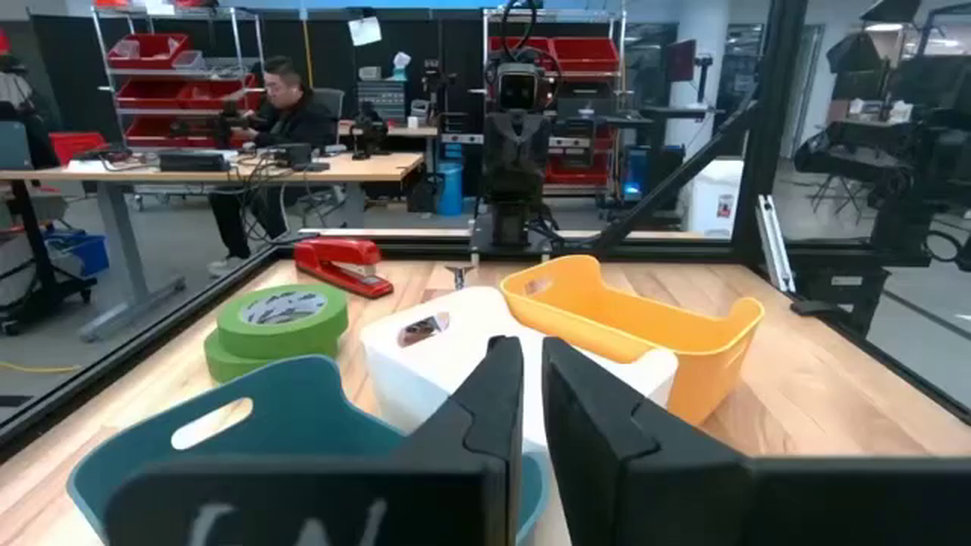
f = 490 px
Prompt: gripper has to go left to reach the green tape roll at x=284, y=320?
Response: yes

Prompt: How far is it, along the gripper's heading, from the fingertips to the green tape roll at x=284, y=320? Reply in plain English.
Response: Something like 12.5 in.

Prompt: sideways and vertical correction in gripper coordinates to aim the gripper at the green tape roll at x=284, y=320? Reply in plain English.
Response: You'd move 8.0 in to the left and 5.4 in down.

